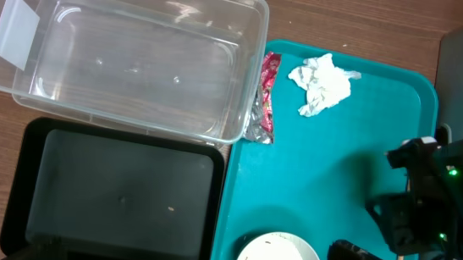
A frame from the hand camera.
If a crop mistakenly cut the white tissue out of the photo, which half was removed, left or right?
Right.

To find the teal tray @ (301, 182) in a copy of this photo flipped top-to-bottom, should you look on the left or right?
Right.

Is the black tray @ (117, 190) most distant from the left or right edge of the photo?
Right.

